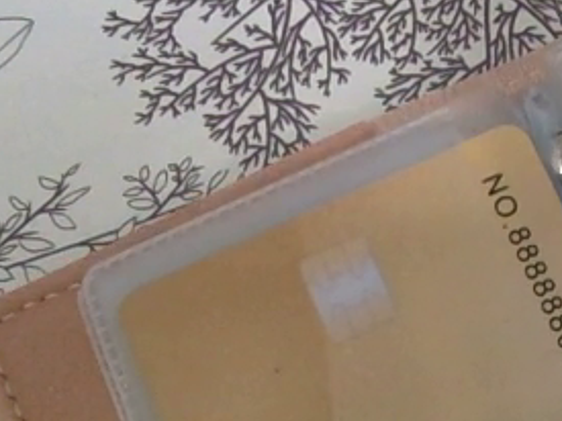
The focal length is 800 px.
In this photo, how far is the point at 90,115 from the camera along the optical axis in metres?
0.118

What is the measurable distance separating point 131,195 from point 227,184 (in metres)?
0.013

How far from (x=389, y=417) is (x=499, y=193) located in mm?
30

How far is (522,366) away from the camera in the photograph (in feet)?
0.288

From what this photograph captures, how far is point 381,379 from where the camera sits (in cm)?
9.1

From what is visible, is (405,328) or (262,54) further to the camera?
(262,54)

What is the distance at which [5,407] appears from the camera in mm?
108

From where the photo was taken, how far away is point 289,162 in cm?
10.8

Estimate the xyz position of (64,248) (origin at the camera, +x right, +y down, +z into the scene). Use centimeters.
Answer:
(-2.9, 0.5, 11.5)

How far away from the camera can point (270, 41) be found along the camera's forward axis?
115 millimetres

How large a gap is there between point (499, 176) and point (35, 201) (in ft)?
0.208

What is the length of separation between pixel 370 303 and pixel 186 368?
23 millimetres

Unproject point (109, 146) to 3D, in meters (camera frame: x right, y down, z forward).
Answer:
(-0.023, -0.009, 0.117)

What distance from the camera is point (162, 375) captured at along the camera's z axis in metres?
0.097

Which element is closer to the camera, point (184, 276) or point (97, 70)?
point (184, 276)

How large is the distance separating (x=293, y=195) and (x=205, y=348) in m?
0.021

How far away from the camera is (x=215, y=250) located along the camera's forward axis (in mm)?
99

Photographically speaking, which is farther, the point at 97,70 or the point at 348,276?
the point at 97,70

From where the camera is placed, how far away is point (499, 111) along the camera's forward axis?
0.098 m

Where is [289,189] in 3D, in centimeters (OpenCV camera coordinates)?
(0.1, -0.3, 9.9)
